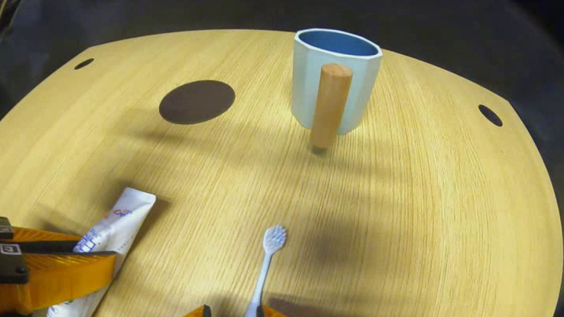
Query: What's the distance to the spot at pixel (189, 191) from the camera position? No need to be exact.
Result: 23 centimetres from the camera.
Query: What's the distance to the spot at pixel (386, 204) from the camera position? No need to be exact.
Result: 23 centimetres from the camera.
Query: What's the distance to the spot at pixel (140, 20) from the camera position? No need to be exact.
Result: 48 centimetres from the camera.
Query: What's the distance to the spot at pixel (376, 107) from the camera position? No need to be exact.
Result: 33 centimetres from the camera.
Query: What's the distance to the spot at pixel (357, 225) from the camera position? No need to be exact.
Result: 22 centimetres from the camera.
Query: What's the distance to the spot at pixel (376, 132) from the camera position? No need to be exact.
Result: 30 centimetres from the camera.
